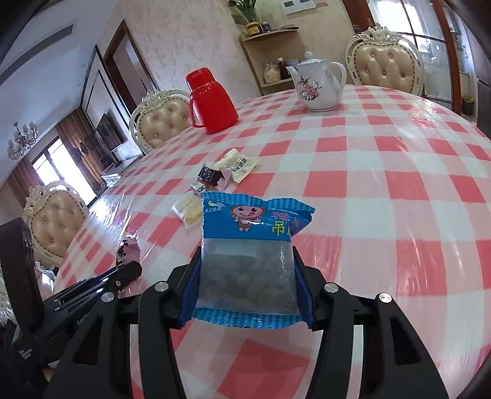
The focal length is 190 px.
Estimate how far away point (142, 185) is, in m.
0.502
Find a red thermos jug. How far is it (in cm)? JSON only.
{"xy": [215, 111], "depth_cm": 56.6}
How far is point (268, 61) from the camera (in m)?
1.050
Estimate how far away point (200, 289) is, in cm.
9.4
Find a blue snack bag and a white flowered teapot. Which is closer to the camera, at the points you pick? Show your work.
Blue snack bag: pixel (248, 266), depth: about 9.7 cm
White flowered teapot: pixel (319, 90), depth: about 38.7 cm
Compare the depths: 9.7 < 38.7
Closer: blue snack bag
